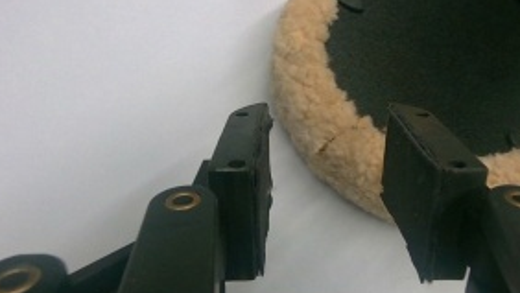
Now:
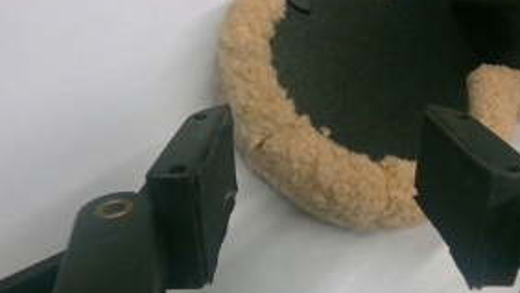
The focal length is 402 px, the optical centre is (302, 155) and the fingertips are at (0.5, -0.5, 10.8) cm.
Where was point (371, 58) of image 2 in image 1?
[429, 52]
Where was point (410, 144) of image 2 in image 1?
[478, 139]
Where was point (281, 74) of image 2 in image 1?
[338, 76]
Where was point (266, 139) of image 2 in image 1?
[329, 143]
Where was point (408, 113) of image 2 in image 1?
[471, 107]
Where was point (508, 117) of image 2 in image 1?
out of view
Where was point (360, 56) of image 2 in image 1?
[417, 51]
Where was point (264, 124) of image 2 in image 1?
[326, 128]
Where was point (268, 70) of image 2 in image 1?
[326, 73]
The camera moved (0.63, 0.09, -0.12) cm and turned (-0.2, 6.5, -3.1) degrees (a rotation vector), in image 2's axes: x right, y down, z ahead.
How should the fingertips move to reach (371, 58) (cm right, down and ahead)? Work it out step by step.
Match in image 1: (429, 52)
Lens distortion: small
Corrected for the turn = (429, 52) rotated by (0.2, -6.5, 3.1) degrees = (386, 59)
Shift in x = 386 - 371 = 15 px
Pixels from centre = 386 - 302 = 84 px
Depth = (focal length × move right - pixels from centre × move ahead) / shift = (402 × 0.63 - 84 × (-0.12)) / 15 = (253.26 - (-10.08)) / 15 = 263.34 / 15 = 17.6 cm
Right of the camera = (x - centre x) × depth / focal length = (371 - 302) × 17.6 / 402 = 3.0 cm
Down from the camera = (y - centre y) × depth / focal length = (58 - 155) × 17.6 / 402 = -4.2 cm
Offset = (right, down, depth) - fingertips = (3.0, -4.2, 17.6) - (0.5, -0.5, 10.8) = (2.5, -3.7, 6.8) cm
Between the fingers? no
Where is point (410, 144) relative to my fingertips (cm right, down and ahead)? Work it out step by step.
Match in image 1: (478, 139)
Lens distortion: small
Corrected for the turn = (478, 139) rotated by (0.2, -6.5, 3.1) degrees = (427, 146)
Shift in x = 427 - 410 = 17 px
Pixels from centre = 427 - 302 = 125 px
Depth = (focal length × move right - pixels from centre × move ahead) / shift = (402 × 0.63 - 125 × (-0.12)) / 17 = (253.26 - (-15)) / 17 = 268.26 / 17 = 15.8 cm
Right of the camera = (x - centre x) × depth / focal length = (410 - 302) × 15.8 / 402 = 4.2 cm
Down from the camera = (y - centre y) × depth / focal length = (144 - 155) × 15.8 / 402 = -0.4 cm
Offset = (right, down, depth) - fingertips = (4.2, -0.4, 15.8) - (0.5, -0.5, 10.8) = (3.7, 0.1, 5.0) cm
Between the fingers? no
